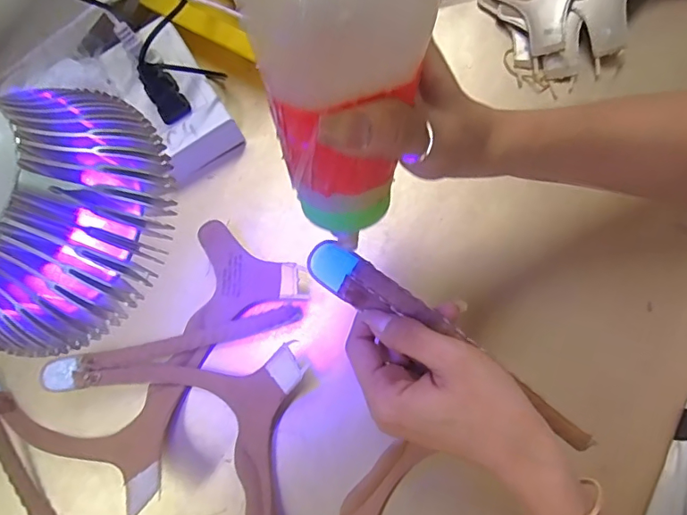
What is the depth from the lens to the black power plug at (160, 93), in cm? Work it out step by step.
Edges: (141, 61), (179, 122)
Real size across the view ≈ 5.6 cm
Apparent size = √((179 - 141)² + (122 - 61)²) = 72 px
Focal length ≈ 510 px
Distance = focal length × real size / apparent size = 510 × 5.6 / 72 = 39.7 cm
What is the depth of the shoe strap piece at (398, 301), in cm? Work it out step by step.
Edges: (312, 250), (589, 449)
Real size across the view ≈ 19.7 cm
Apparent size = √((589 - 312)² + (449 - 250)²) = 341 px
Distance = focal length × real size / apparent size = 510 × 19.7 / 341 = 29.5 cm
